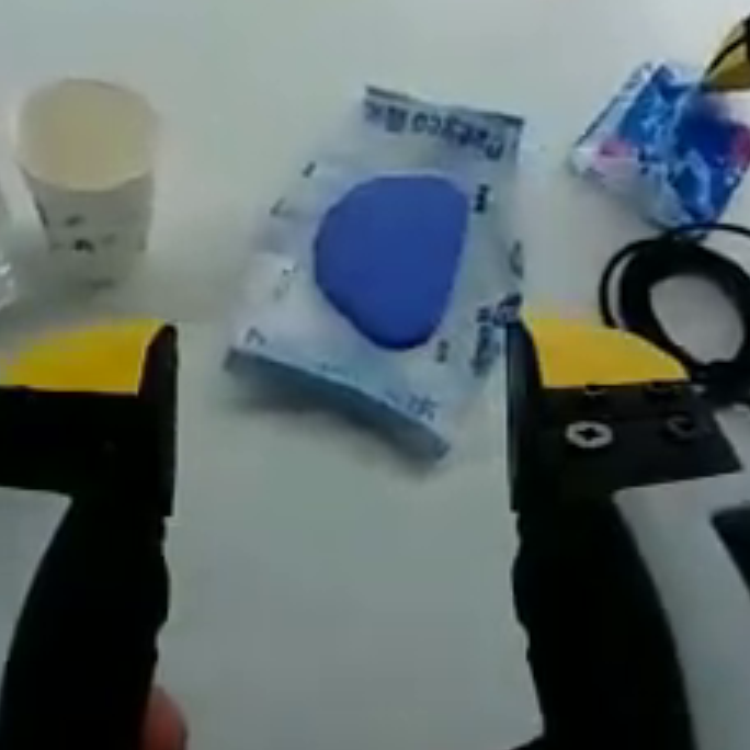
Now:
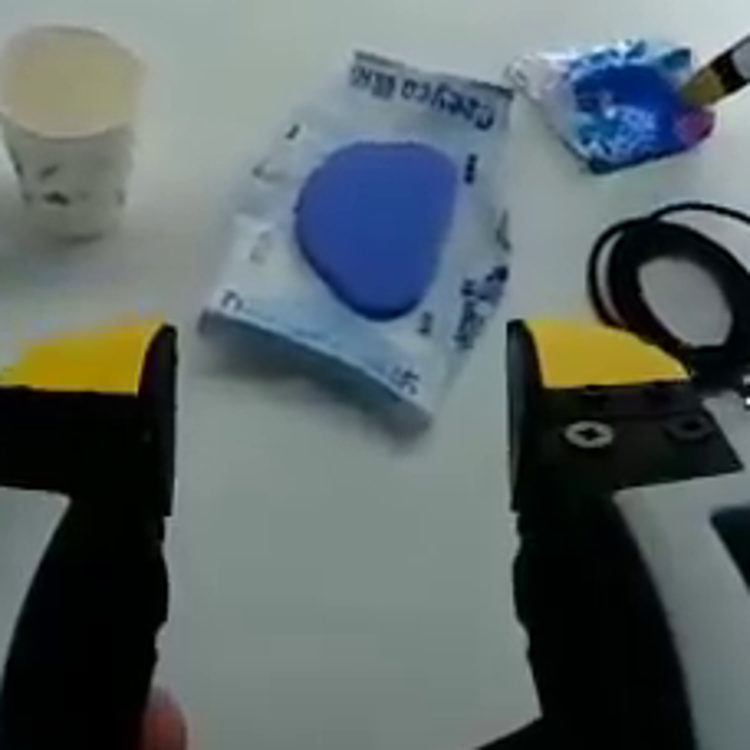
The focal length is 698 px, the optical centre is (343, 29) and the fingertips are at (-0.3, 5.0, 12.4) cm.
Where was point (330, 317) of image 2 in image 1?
[350, 350]
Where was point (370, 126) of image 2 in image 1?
[384, 161]
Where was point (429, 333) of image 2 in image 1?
[445, 361]
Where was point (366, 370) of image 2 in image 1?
[386, 400]
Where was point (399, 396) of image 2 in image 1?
[417, 423]
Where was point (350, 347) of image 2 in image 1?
[369, 378]
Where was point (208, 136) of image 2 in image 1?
[226, 177]
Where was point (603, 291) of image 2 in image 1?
[614, 310]
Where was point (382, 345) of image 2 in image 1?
[400, 374]
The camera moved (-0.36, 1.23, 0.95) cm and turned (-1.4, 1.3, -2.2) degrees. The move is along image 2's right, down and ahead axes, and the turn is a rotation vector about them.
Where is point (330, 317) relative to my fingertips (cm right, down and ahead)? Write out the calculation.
Match in image 1: (350, 350)
Lens distortion: too large to triangulate
Depth by eye ≈ 28.9 cm
Right of the camera ≈ -0.6 cm
Down from the camera ≈ 12.7 cm
From the fingertips = (right, down, depth) - fingertips = (-0.6, 12.7, 28.9) - (-0.3, 5.0, 12.4) = (-0.3, 7.7, 16.5) cm
Would closing now pinch that exact spot? no
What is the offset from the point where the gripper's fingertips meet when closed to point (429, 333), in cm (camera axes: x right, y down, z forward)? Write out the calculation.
Match in image 1: (445, 361)
Lens distortion: too large to triangulate
Depth by eye ≈ 29.1 cm
Right of the camera ≈ 3.9 cm
Down from the camera ≈ 13.7 cm
From the fingertips = (right, down, depth) - fingertips = (3.9, 13.7, 29.1) - (-0.3, 5.0, 12.4) = (4.2, 8.7, 16.7) cm
Would closing now pinch that exact spot? no
